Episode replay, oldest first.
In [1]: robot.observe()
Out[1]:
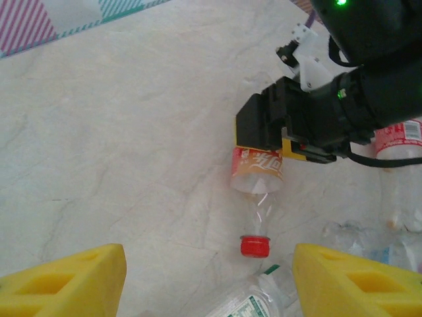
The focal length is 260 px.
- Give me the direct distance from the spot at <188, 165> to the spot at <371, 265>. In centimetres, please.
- ~29.0 centimeters
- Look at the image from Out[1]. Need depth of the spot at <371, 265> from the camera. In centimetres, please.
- ~7.2 centimeters
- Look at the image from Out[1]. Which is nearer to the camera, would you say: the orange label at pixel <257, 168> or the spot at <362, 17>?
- the spot at <362, 17>
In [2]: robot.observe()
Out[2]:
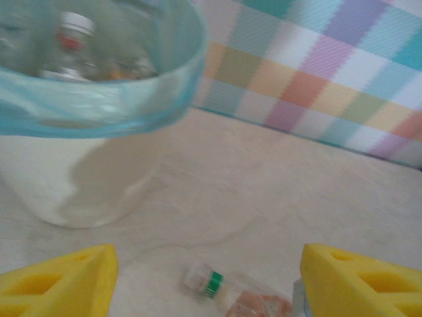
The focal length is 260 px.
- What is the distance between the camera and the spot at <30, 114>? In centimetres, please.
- ~17.9 centimeters
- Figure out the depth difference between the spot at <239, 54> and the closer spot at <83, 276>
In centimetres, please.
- ~50.1 centimeters
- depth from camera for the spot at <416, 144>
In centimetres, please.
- ~76.1 centimeters
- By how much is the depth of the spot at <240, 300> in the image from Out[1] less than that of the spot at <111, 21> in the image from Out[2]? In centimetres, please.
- 14.0 centimeters
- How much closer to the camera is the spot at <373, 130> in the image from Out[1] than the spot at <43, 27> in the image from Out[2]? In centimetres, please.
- 12.8 centimeters
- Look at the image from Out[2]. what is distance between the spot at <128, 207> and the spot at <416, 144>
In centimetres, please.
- ~83.2 centimeters
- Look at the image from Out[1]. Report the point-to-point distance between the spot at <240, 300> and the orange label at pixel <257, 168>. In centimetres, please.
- ~13.4 centimeters
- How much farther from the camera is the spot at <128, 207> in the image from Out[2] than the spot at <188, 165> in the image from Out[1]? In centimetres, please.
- 6.5 centimeters
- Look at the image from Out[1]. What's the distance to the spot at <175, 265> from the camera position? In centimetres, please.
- ~29.1 centimeters
